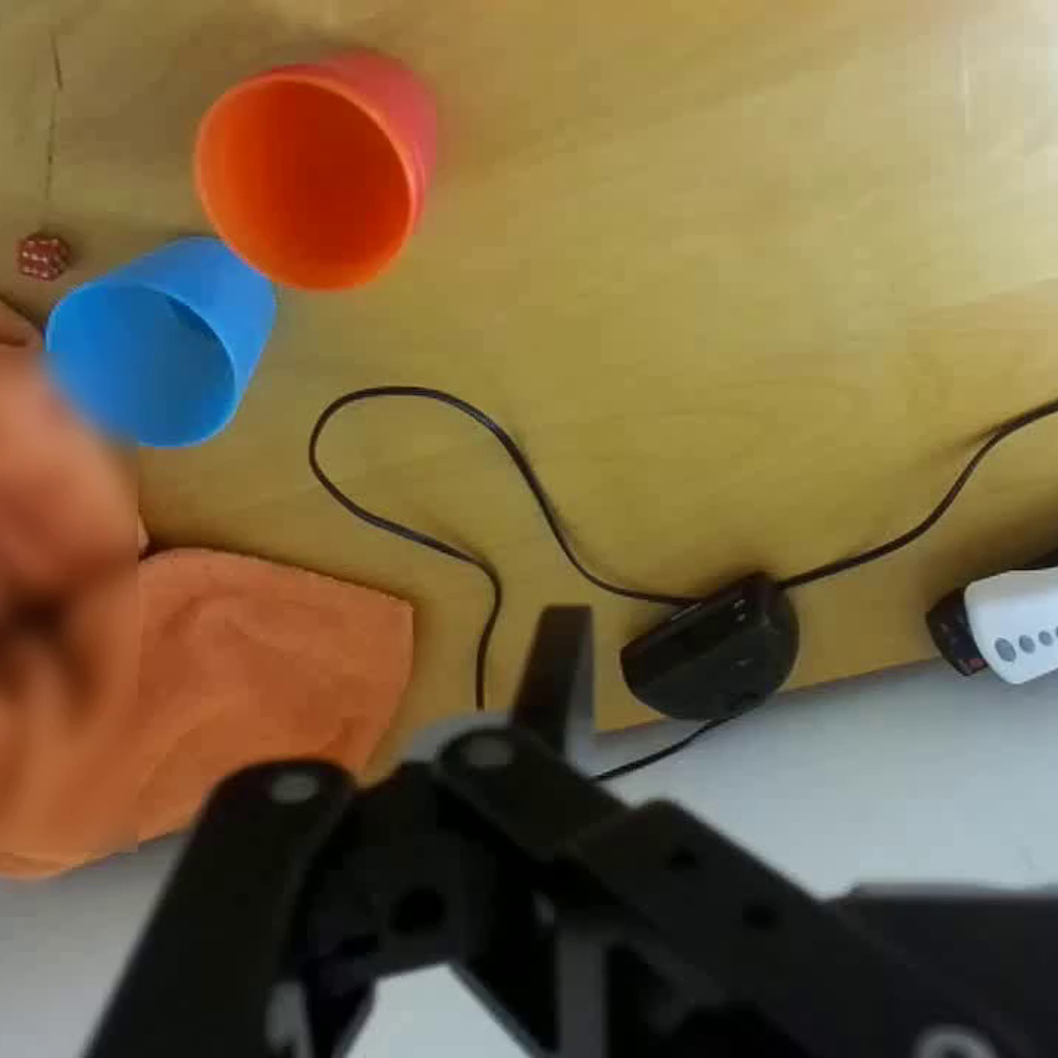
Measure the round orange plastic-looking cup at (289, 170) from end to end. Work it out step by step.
Real size ≈ 8.0 cm
Endpoints: (196, 170), (426, 170)
Size in the image = 426 − 196 = 230 px
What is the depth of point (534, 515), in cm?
58.7
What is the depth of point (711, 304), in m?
0.517
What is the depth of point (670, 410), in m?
0.550
